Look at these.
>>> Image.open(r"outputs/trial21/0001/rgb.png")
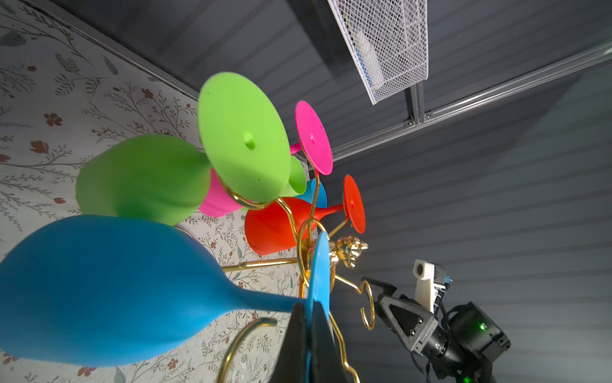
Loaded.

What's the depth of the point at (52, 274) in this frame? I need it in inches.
~3.9 in

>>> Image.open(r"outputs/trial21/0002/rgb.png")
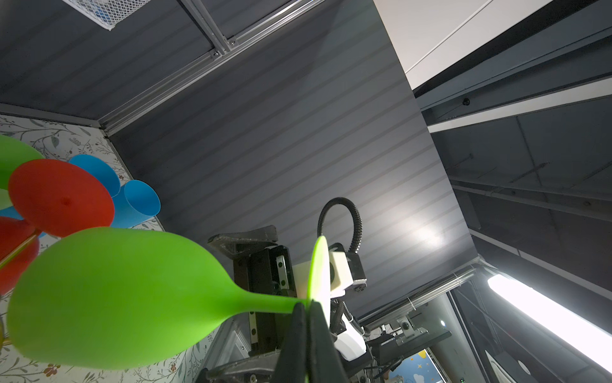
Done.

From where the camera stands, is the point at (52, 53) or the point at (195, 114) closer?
the point at (52, 53)

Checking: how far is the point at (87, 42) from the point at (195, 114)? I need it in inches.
~11.3 in

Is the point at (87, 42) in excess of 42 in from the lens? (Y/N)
N

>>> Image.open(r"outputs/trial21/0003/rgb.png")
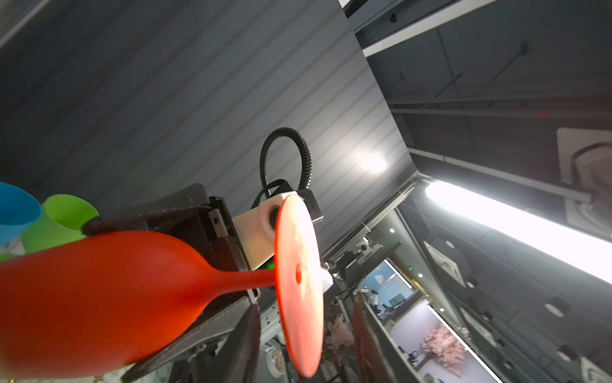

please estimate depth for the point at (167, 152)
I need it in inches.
~24.1 in

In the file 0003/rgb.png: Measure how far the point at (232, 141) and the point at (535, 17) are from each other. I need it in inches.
~107.0 in

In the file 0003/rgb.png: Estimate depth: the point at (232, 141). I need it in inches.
~25.6 in

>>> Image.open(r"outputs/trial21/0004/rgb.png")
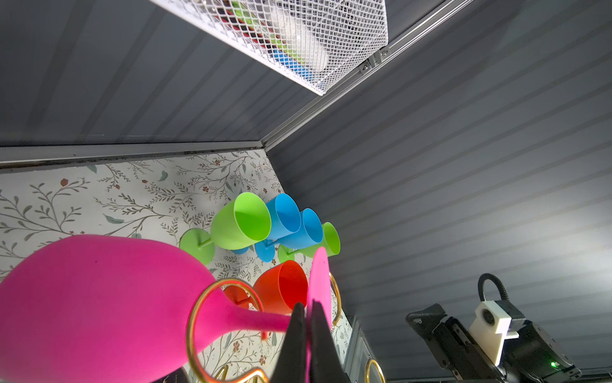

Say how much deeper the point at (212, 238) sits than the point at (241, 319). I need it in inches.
~10.4 in

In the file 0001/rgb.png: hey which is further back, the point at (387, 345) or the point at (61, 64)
the point at (387, 345)

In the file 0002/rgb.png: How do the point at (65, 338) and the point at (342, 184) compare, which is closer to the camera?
the point at (65, 338)

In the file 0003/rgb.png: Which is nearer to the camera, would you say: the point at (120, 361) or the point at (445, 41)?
the point at (120, 361)

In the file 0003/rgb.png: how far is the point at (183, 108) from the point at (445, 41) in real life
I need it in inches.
~123.5 in

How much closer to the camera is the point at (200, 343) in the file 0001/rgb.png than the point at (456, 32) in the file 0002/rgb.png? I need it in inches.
53.0 in

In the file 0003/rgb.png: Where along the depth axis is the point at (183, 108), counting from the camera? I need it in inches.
~23.2 in

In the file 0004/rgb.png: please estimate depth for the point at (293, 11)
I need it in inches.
~8.3 in

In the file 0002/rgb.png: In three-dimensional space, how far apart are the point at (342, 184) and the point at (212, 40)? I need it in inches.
~22.0 in

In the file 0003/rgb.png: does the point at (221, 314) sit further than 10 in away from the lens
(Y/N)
N

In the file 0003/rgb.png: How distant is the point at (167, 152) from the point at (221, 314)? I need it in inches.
~23.6 in

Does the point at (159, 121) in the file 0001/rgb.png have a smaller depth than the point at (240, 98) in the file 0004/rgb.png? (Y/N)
Y

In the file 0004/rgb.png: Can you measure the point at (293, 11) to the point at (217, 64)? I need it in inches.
~7.9 in

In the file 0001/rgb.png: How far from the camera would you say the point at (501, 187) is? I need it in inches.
~25.2 in

